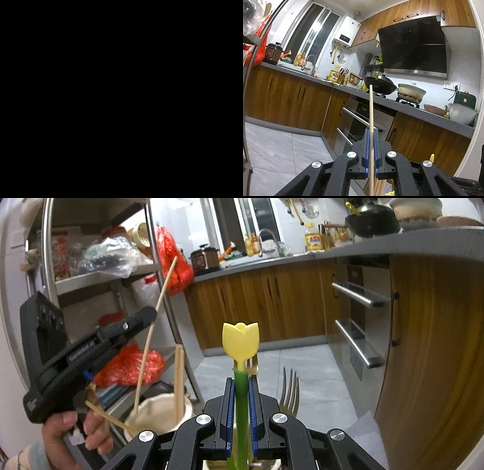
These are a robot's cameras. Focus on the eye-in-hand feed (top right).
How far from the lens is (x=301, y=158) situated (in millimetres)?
883

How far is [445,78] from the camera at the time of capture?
88.6 cm

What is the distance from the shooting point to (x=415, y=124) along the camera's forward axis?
50.3 centimetres

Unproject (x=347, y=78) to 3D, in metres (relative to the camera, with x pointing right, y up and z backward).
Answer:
(-0.255, 0.310, -1.810)

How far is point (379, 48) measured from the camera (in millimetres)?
1590

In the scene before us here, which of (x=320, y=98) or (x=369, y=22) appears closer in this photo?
(x=320, y=98)

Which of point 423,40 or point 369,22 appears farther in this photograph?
point 369,22

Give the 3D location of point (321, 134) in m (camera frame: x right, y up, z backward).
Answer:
(-0.597, -0.513, -1.471)

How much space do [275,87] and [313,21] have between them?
146.1cm

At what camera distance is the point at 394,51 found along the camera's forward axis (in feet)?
4.18

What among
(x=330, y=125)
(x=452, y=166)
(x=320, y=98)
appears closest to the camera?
(x=452, y=166)

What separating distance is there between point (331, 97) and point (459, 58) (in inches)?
62.64

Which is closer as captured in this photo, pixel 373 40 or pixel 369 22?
pixel 373 40

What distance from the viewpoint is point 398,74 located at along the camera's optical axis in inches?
55.53

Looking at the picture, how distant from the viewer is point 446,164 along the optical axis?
1.036 ft

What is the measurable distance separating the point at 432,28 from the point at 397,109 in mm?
871

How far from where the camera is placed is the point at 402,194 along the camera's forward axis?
0.129 ft

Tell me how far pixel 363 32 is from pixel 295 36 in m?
1.22

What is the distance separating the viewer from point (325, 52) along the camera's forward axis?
182.9 cm

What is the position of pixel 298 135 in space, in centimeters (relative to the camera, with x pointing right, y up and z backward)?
(-87.2, -48.5, -126.4)

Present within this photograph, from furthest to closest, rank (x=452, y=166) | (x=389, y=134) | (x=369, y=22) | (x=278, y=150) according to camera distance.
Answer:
(x=369, y=22) → (x=278, y=150) → (x=389, y=134) → (x=452, y=166)

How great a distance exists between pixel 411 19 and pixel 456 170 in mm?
1287

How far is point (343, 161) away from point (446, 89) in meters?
1.14
